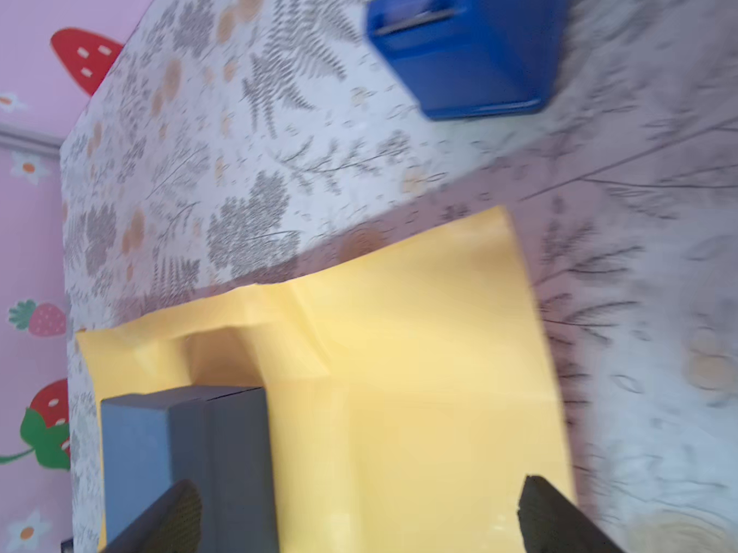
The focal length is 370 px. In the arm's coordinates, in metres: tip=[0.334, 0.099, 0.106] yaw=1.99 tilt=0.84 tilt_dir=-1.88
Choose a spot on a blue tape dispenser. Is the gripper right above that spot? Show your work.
Blue tape dispenser: at (466, 34)
Going straight down, the gripper lands at: (497, 421)
Offset right in the image ≈ 0.014 m (measured parallel to the ground, though from here the point appears left of the landing spot)
Offset up in the image ≈ 0.132 m
Image right, in the arm's axes = (cos(yaw), sin(yaw)) = (cos(1.99), sin(1.99)) = (-0.407, 0.913)
Image up, in the arm's axes = (-sin(yaw), cos(yaw)) = (-0.913, -0.407)
Move = offset right * image right + offset up * image up = 0.014 * (-0.407, 0.913) + 0.132 * (-0.913, -0.407) = (-0.126, -0.041) m
New position = tip + move = (0.334, 0.099) + (-0.126, -0.041) = (0.208, 0.058) m
Distance to move = sqrt((-0.126)^2 + (-0.041)^2) = 0.133 m
Lined up (within 0.02 m)? 0.133 >= 0.02, so no
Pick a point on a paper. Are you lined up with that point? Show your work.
Paper: at (393, 349)
Going straight down, the gripper lands at: (497, 421)
Offset right in the image ≈ -0.055 m
Offset up in the image ≈ 0.029 m
Image right, in the arm's axes = (cos(yaw), sin(yaw)) = (cos(1.99), sin(1.99)) = (-0.407, 0.913)
Image up, in the arm's axes = (-sin(yaw), cos(yaw)) = (-0.913, -0.407)
Move = offset right * image right + offset up * image up = -0.055 * (-0.407, 0.913) + 0.029 * (-0.913, -0.407) = (-0.004, -0.062) m
New position = tip + move = (0.334, 0.099) + (-0.004, -0.062) = (0.330, 0.037) m
Distance to move = sqrt((-0.004)^2 + (-0.062)^2) = 0.062 m
Lined up (within 0.02 m)? 0.062 >= 0.02, so no
